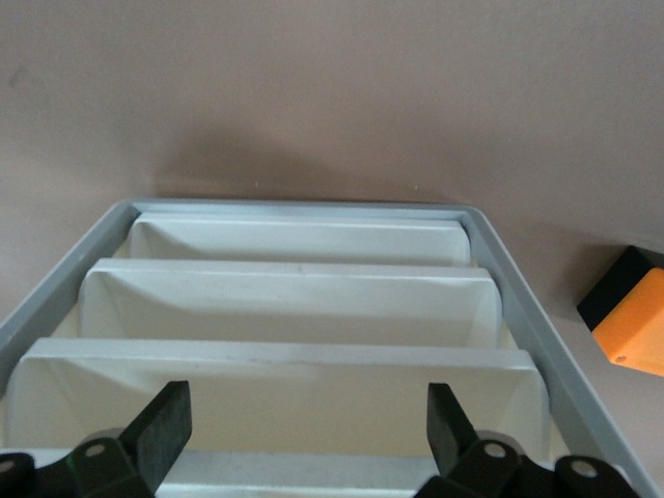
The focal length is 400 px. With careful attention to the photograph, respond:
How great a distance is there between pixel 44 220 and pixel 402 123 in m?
0.314

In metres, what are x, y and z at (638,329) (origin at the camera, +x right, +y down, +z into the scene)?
(0.230, 0.058, 0.302)

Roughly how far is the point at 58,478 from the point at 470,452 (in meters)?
0.107

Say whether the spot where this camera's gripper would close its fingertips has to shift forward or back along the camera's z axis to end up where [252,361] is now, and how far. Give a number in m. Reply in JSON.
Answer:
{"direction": "forward", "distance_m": 0.028}

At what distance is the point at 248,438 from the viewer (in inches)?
8.64

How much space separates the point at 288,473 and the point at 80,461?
7.1 cm

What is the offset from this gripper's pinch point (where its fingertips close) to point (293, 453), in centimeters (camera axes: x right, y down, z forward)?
(-0.6, 1.5, -1.1)

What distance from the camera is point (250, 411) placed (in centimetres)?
20.8

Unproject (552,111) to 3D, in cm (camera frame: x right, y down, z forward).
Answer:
(14.9, -9.8, 27.4)

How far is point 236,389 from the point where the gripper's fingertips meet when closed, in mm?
55

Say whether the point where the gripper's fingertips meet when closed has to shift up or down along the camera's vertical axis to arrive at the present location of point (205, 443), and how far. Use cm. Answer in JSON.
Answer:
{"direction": "down", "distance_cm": 4.4}

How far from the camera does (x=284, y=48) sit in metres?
0.261

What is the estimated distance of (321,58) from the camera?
263 mm

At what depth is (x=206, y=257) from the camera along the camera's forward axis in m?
0.323

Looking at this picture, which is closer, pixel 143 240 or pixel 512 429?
pixel 512 429

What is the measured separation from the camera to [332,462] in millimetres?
150

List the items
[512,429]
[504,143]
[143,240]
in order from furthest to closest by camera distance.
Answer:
[143,240] → [504,143] → [512,429]

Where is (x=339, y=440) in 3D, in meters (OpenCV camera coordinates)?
(0.002, 0.101, 0.217)

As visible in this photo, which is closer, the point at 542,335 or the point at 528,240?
the point at 542,335

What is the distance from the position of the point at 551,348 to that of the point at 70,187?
1.191 ft

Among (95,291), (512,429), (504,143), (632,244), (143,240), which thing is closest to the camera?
(512,429)

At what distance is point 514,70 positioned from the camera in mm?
261

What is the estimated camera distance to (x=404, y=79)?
0.878 ft

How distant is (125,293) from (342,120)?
0.613ft

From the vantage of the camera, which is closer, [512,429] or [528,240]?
[512,429]

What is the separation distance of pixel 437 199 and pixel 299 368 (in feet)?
0.608

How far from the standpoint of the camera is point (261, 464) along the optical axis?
150 mm
